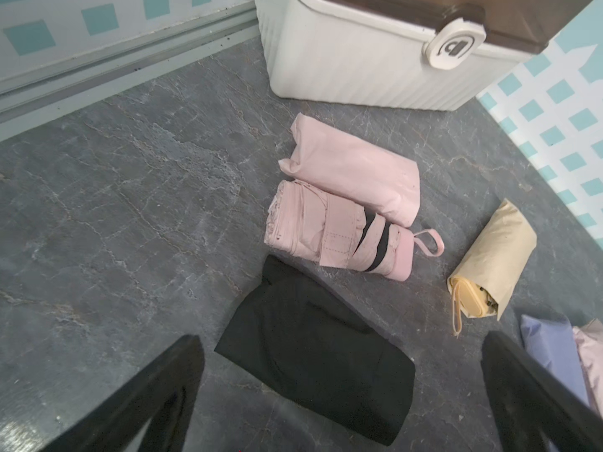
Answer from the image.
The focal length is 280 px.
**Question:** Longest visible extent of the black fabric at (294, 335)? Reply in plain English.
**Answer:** My estimate is 168 mm.

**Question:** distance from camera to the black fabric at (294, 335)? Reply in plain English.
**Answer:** Roughly 238 mm from the viewpoint.

